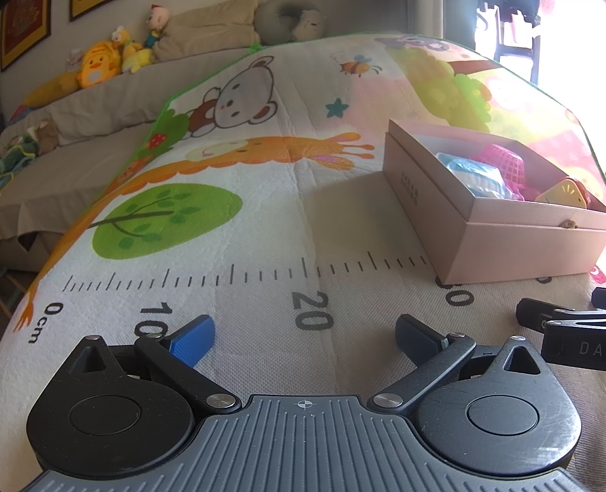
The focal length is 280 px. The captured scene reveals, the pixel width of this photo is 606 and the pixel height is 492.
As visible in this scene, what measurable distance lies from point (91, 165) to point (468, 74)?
101.8cm

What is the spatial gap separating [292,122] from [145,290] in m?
0.454

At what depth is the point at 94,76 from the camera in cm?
94.1

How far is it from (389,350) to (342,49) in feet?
2.027

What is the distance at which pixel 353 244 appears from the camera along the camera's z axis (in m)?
0.217

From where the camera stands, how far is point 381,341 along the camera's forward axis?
148 mm

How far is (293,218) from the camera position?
248 mm

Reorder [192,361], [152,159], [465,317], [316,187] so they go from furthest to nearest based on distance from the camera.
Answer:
[152,159] > [316,187] > [465,317] > [192,361]

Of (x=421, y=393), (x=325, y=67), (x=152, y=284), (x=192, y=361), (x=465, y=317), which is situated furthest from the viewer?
(x=325, y=67)

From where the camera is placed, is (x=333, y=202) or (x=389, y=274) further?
(x=333, y=202)

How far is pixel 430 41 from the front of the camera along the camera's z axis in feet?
1.513

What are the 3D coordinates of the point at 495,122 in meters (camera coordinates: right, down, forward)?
(0.342, -0.227, 0.383)

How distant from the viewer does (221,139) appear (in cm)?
54.3

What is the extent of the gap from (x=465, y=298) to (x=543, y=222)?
3.19 inches

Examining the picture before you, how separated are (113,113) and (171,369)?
1445 millimetres

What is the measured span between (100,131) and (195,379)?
59.42 inches

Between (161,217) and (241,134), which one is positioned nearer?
(161,217)

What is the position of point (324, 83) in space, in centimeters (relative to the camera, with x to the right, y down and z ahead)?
(4.1, -33.2, 49.7)

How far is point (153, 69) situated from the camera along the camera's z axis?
921mm

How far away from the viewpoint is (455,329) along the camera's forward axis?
0.493ft

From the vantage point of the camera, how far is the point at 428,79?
427 mm

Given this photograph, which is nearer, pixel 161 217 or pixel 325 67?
pixel 161 217

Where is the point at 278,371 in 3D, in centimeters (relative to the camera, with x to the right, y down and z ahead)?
(-1.2, 6.1, 13.5)
